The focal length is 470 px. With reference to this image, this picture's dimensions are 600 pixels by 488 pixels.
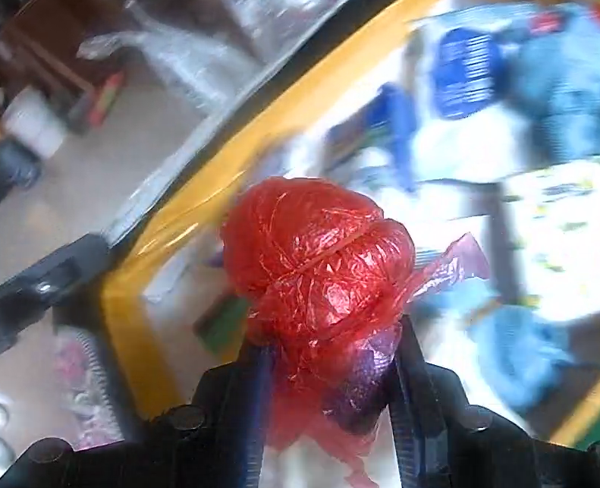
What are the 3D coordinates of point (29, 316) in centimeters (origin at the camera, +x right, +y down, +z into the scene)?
(-10.7, 3.0, 16.2)

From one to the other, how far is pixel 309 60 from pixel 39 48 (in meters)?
2.649

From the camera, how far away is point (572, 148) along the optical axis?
0.175 metres

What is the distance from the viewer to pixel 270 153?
0.246 m

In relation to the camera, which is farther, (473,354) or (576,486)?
(473,354)

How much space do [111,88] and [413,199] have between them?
2673mm

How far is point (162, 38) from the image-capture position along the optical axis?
675 millimetres

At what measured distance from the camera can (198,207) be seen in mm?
273

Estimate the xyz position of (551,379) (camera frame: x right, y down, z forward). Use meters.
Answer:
(0.090, 0.050, 0.146)

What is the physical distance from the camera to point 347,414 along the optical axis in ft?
0.334

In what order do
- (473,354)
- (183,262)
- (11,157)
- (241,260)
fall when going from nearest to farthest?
(241,260) < (473,354) < (183,262) < (11,157)

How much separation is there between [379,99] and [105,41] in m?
0.601

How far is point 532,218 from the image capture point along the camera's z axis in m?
0.174

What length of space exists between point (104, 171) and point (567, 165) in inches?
87.63

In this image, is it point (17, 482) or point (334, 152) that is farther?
point (334, 152)

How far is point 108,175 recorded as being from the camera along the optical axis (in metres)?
2.065

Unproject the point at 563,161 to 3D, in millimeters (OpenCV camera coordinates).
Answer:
(114, -35, 177)

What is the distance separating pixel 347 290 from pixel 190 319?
0.179 meters

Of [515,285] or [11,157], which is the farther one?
[11,157]

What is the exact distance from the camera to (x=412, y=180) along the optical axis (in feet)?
0.670

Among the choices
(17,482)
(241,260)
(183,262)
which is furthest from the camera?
(183,262)

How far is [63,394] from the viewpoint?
0.281 metres

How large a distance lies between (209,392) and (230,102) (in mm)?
298
